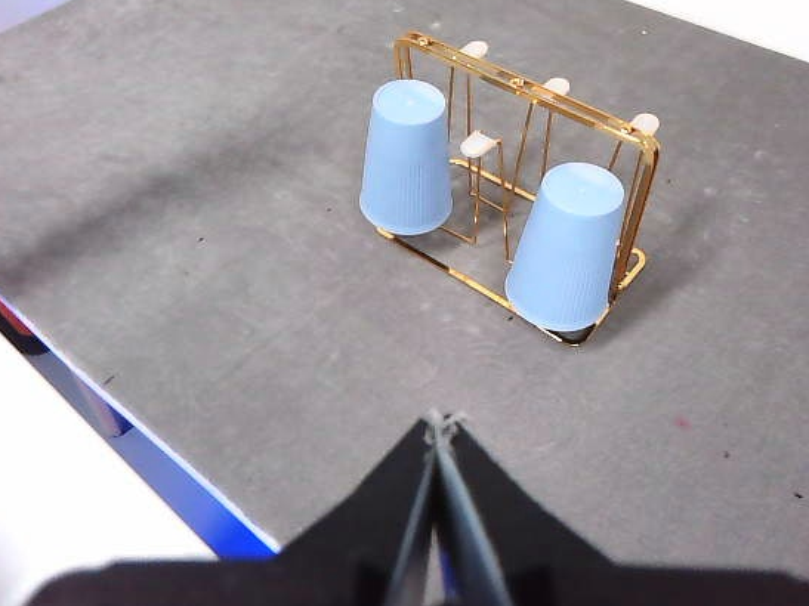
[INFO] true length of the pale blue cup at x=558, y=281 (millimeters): 124
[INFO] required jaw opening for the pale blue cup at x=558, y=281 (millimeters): 66
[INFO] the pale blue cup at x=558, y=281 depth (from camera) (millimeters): 475
